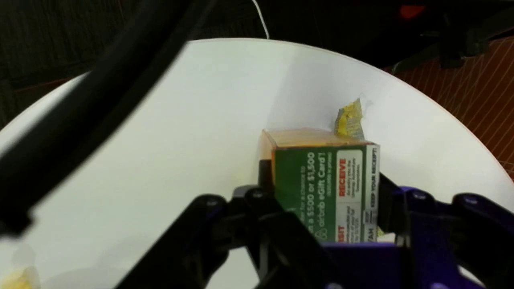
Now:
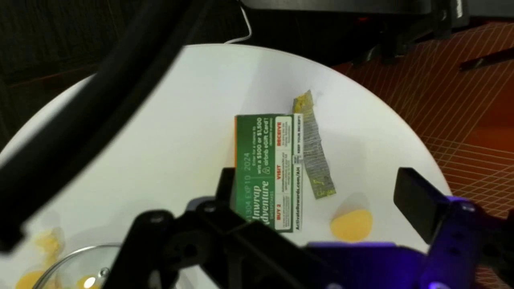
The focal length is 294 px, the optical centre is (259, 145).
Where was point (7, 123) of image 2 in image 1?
hidden
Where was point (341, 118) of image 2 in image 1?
[398, 135]
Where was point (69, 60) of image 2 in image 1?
[77, 65]
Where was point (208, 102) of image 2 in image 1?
[226, 111]
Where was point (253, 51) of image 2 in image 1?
[282, 48]
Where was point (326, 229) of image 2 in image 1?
hidden
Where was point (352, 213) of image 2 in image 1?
hidden
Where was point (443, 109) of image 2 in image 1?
[493, 123]
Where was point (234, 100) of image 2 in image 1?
[259, 110]
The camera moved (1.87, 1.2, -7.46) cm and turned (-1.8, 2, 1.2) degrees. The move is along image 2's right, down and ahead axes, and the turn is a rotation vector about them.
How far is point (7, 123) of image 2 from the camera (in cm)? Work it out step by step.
Same point in image 1: hidden, so can't triangulate
Estimated depth ≈ 101.9 cm
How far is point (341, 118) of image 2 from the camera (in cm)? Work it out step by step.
Same point in image 1: (398, 135)
Lens distortion: small
Without the rotation = (398, 135) rotated by (1.8, -2, -1.2) degrees = (386, 123)
Shift in x = 386 − 341 = 45 px
Pixels from centre = 386 − 259 = 127 px
Depth = (focal length × move right − pixels from centre × move ahead) / shift = (294 × 1.87 − 127 × (-7.46)) / 45 = (549.78 − (-947.42)) / 45 = 1497.2 / 45 = 33.3 cm
